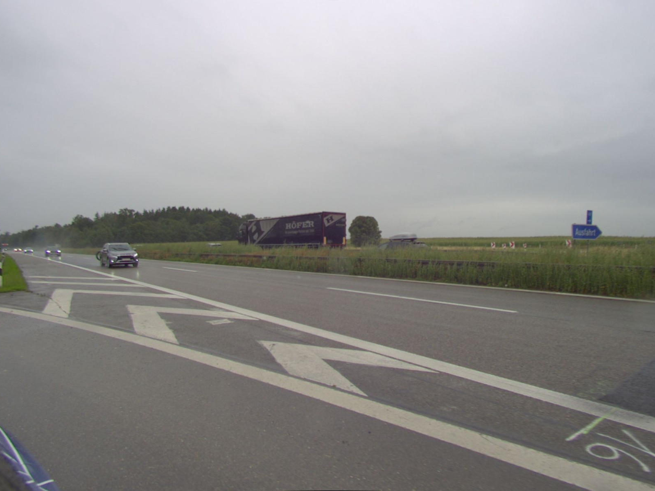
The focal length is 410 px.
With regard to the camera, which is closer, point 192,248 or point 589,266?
point 589,266

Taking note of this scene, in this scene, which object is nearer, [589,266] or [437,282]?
[589,266]

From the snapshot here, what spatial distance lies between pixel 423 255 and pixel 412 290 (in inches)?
176

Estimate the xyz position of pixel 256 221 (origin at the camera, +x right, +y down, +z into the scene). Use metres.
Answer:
(-7.39, -2.44, 42.78)

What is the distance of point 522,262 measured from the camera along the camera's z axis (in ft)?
40.7

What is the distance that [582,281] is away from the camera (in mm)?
10765

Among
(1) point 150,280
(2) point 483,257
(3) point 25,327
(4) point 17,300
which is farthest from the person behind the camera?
(1) point 150,280

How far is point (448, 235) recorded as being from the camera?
2043cm

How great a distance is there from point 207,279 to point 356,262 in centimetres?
664

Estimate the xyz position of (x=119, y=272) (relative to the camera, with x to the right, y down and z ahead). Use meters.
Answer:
(-12.56, 1.56, 24.97)

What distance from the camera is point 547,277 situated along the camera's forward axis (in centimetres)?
1163

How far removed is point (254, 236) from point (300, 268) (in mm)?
22684

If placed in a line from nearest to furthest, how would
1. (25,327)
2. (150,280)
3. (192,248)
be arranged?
(25,327) → (150,280) → (192,248)

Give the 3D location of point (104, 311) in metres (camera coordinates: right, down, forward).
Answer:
(-5.01, 1.45, 9.29)

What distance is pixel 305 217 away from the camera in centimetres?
3527

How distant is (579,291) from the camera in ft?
35.8

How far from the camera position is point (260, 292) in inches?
485

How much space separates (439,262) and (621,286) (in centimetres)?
584

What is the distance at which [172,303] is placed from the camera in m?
10.4

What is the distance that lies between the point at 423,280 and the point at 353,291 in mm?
4201

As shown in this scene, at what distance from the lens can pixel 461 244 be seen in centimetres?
1667

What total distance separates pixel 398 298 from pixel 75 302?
8596 mm

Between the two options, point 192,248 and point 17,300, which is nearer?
point 17,300
